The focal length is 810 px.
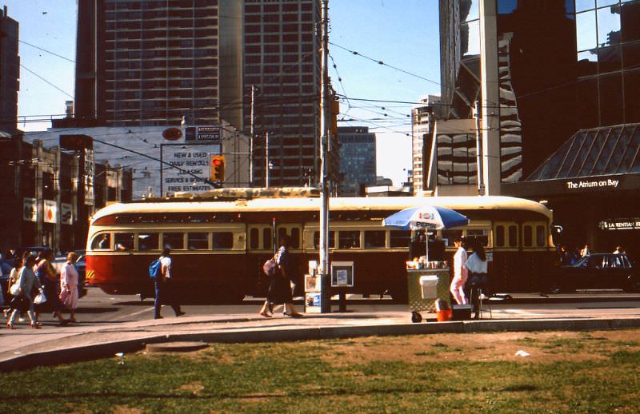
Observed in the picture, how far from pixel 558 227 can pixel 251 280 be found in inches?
389

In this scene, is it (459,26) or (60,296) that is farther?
(459,26)

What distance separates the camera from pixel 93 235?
2664cm

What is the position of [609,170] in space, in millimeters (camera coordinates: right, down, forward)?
(13328, -1677, 37312)

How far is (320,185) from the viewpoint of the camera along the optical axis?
68.6 feet

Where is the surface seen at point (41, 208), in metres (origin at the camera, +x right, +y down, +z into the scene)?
(-22.88, 0.16, 66.44)

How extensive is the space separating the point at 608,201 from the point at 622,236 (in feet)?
6.36

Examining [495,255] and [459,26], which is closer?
[495,255]

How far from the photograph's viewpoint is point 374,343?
13.4m

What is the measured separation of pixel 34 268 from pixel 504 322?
1127 cm

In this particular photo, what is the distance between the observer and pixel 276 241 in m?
25.7

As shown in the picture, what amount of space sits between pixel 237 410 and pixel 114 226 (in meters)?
19.1

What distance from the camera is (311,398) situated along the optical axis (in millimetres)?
8867

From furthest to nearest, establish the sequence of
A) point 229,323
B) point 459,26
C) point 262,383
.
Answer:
point 459,26, point 229,323, point 262,383

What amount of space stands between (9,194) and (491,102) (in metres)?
37.4

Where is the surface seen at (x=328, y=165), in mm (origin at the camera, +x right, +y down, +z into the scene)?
(222, -1087, 21359)

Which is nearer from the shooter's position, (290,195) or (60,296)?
(60,296)

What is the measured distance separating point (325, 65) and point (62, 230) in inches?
2188

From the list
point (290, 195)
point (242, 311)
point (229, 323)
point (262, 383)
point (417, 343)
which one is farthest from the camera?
point (290, 195)

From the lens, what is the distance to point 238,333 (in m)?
13.9

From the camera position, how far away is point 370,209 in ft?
83.7

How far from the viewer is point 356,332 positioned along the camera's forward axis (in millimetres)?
14383

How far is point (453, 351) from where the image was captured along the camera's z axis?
1238 centimetres
